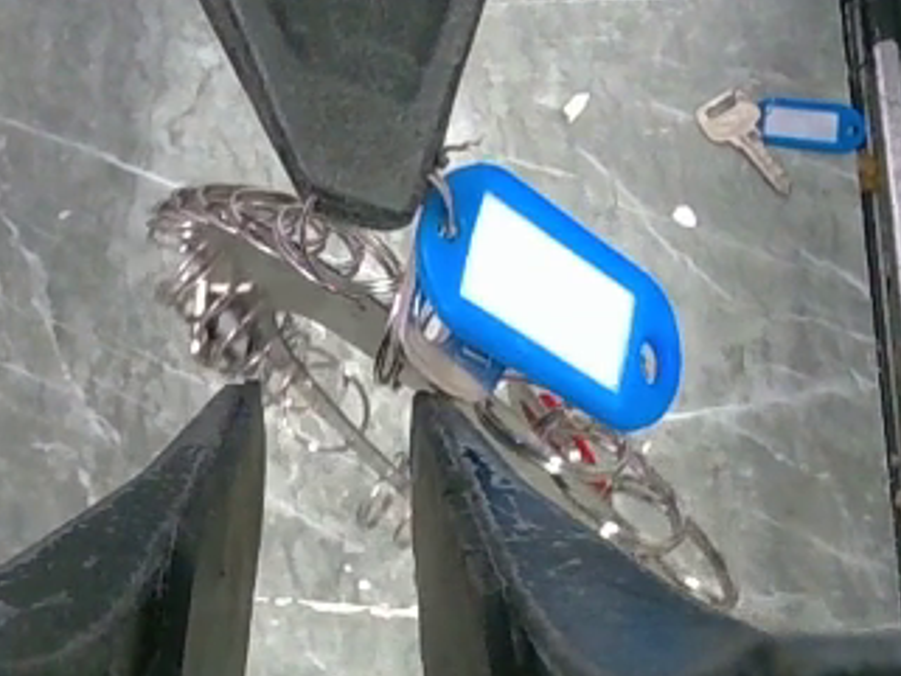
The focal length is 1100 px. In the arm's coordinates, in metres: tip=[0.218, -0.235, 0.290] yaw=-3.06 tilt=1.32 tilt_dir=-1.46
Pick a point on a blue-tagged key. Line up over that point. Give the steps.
Blue-tagged key: pixel (526, 287)
Going straight down, the gripper lands at: (452, 663)
Error right in the picture: about 0.023 m
Error up in the picture: about 0.009 m
Picture right, in the arm's axes = (cos(yaw), sin(yaw)) = (cos(-3.06), sin(-3.06)) = (-0.997, -0.082)
Picture up, in the arm's axes = (-sin(yaw), cos(yaw)) = (0.082, -0.997)
Move = error right * picture right + error up * picture up = 0.023 * (-0.997, -0.082) + 0.009 * (0.082, -0.997) = (-0.022, -0.011) m
New position = tip + move = (0.218, -0.235) + (-0.022, -0.011) = (0.196, -0.246) m
Length of the move = sqrt((-0.022)^2 + (-0.011)^2) = 0.025 m
Already lined up (within 0.02 m)? 0.025 >= 0.02, so no
